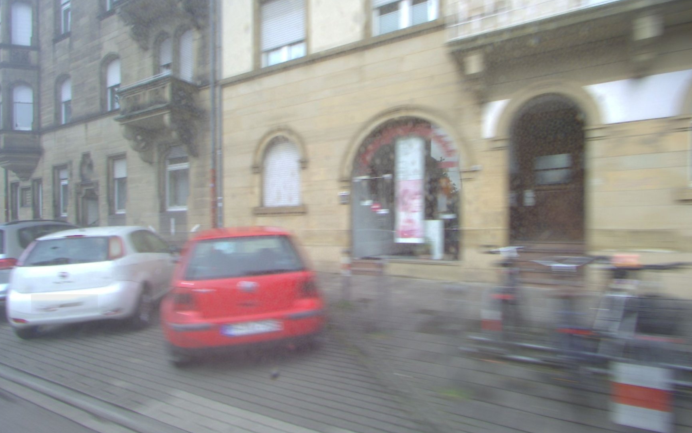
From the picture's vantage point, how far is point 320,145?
10067 mm

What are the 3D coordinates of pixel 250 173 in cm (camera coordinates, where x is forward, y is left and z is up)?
(1117, 274, 118)

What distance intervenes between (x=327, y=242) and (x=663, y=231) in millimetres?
6558

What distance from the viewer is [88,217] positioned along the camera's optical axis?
52.7 ft

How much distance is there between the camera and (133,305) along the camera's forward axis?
534 cm

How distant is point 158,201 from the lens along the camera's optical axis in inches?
522

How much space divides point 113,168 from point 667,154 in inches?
648

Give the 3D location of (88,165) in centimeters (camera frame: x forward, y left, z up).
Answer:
(1584, 1064, 201)

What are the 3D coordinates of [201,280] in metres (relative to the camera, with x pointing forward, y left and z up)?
(3.71, 1.40, -0.60)

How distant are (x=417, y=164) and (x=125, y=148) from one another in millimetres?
11072

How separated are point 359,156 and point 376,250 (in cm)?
273

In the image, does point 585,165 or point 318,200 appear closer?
point 585,165

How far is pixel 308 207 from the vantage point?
10153 mm

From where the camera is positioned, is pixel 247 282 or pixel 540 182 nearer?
pixel 247 282

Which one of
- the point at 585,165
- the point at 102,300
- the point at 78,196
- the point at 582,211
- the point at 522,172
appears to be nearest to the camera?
the point at 102,300

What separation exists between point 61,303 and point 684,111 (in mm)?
9748

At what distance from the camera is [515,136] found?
31.3 feet

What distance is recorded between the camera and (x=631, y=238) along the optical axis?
22.6ft

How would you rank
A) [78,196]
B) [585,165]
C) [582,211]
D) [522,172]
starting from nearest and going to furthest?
[585,165] < [582,211] < [522,172] < [78,196]

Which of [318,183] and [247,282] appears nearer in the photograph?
[247,282]

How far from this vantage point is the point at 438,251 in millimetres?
9316

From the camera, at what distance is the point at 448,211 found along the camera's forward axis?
8.79m

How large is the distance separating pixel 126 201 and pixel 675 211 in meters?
16.6
